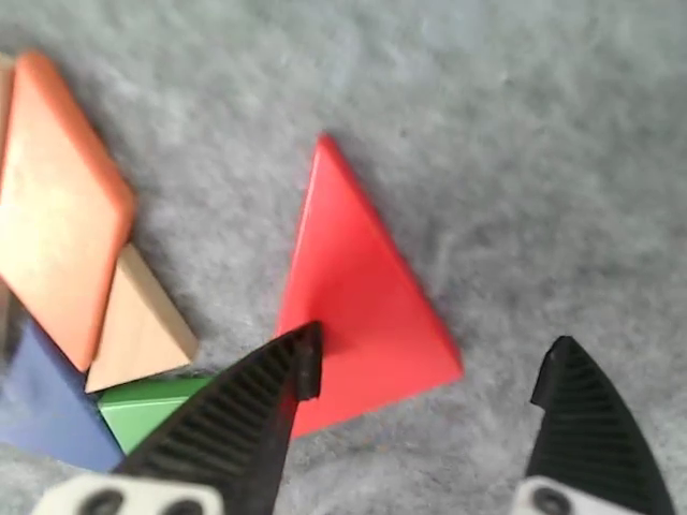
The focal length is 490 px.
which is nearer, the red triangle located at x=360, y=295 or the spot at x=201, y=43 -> spot at x=201, y=43
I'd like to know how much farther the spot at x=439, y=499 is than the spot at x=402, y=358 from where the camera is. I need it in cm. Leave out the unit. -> 2.7
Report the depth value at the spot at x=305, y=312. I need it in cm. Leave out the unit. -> 12.0
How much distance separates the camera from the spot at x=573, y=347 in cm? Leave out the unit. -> 10.7
